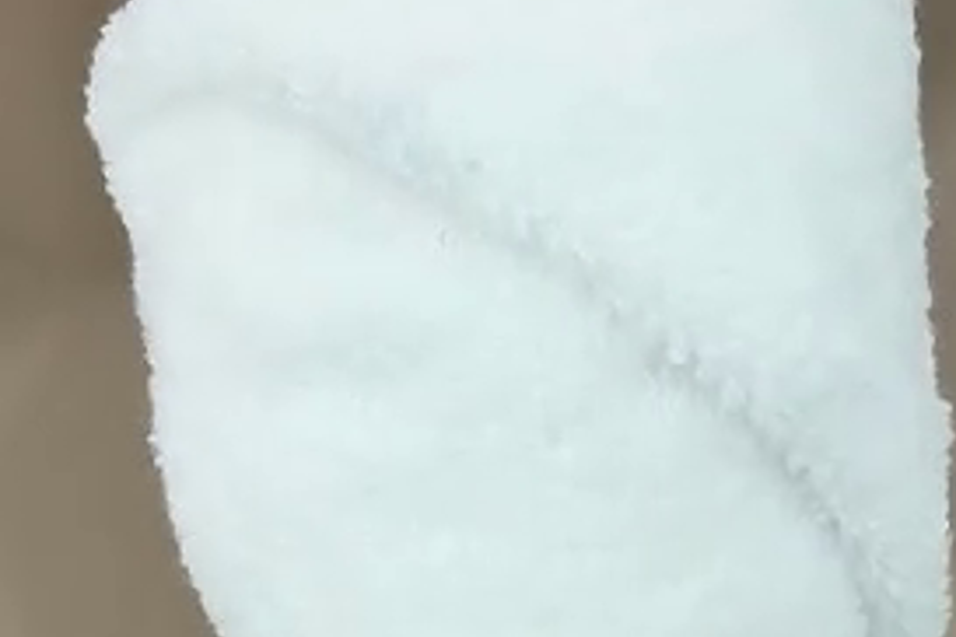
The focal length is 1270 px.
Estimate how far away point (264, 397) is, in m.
0.092
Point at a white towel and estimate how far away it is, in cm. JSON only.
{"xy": [534, 460], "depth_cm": 9.0}
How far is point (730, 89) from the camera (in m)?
0.087
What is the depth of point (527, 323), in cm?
8.8
